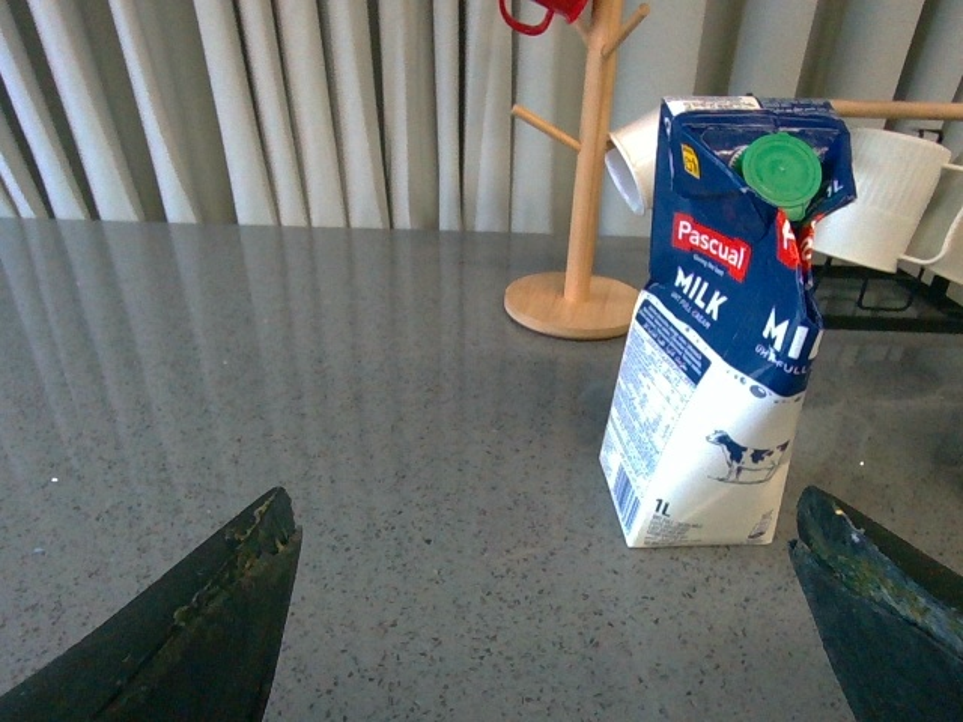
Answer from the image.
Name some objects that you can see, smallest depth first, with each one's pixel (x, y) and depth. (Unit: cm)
blue milk carton: [723, 340]; 24.3 cm
white mug: [897, 175]; 44.8 cm
white mug: [631, 164]; 45.3 cm
wooden mug tree: [574, 303]; 52.9 cm
black metal rack: [855, 298]; 57.0 cm
white curtain: [340, 113]; 67.4 cm

